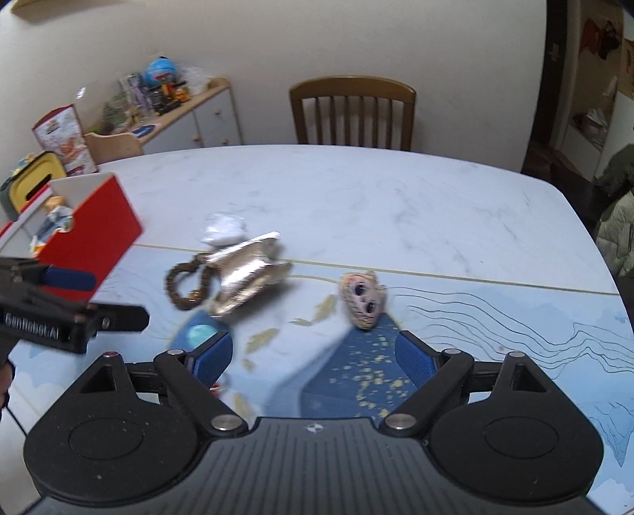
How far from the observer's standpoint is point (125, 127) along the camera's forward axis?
0.78 m

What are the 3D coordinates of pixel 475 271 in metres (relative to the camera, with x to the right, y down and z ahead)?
(0.185, 0.012, 0.301)

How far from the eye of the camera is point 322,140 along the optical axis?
1085 millimetres

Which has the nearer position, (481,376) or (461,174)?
(481,376)

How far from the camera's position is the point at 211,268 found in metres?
0.33

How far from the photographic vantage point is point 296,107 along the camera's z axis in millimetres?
970

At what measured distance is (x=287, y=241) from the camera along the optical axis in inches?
14.16

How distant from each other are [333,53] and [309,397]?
1114 millimetres

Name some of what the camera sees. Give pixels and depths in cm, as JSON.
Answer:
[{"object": "little striped plush", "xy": [363, 299], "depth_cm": 25.4}]

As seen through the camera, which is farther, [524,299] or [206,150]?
[206,150]

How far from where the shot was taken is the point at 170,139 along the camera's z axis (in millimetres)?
778

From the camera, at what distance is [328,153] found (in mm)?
514

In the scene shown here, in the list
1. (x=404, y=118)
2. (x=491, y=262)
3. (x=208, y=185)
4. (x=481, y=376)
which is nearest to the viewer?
(x=481, y=376)

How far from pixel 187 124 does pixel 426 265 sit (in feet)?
2.93

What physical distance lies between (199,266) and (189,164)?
0.32 m

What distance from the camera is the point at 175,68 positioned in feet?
3.15

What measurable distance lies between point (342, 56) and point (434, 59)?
34.7cm

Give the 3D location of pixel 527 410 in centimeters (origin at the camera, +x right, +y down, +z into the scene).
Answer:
(5.1, 3.6, 5.0)
